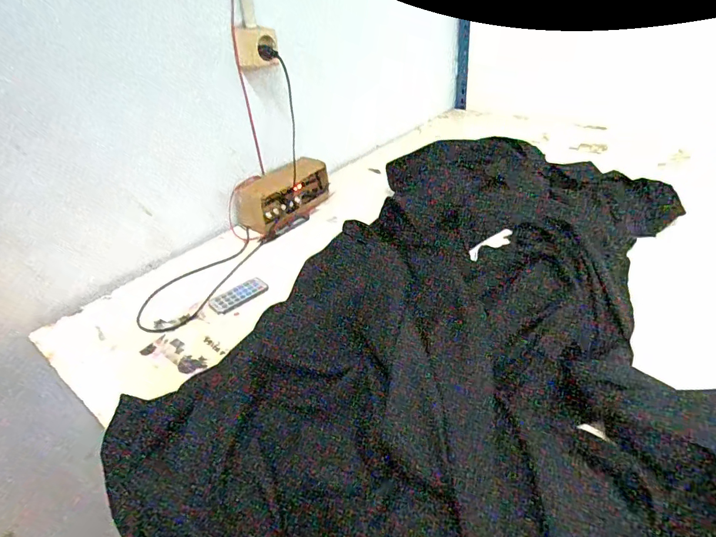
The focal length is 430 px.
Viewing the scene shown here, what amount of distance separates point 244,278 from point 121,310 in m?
0.179

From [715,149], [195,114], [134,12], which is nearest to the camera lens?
[134,12]

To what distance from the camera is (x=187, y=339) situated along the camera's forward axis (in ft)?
1.903

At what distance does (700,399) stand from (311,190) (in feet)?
2.183

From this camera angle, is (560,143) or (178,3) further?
(560,143)

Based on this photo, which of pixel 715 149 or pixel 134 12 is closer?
pixel 134 12

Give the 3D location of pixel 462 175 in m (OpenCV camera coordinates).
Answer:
(0.174, -0.154, 0.714)

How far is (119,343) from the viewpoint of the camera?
583mm

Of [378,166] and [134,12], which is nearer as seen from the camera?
[134,12]

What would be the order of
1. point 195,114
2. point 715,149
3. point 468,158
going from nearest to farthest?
1. point 195,114
2. point 468,158
3. point 715,149

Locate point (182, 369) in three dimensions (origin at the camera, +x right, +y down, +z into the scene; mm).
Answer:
(-221, 127, 542)

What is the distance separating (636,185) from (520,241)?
12.93 inches

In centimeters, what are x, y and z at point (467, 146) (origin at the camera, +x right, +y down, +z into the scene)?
(20.2, -22.6, 79.7)

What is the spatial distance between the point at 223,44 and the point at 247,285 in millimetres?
379

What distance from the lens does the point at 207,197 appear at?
76.4 centimetres

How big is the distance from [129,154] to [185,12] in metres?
0.209

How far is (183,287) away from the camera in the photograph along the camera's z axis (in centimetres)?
66.0

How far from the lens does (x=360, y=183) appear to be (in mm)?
909

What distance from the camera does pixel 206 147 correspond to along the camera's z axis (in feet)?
2.354

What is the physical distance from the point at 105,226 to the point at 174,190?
0.122 meters

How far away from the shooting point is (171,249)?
0.768 meters

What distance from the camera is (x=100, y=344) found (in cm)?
57.6

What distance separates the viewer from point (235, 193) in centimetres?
78.5
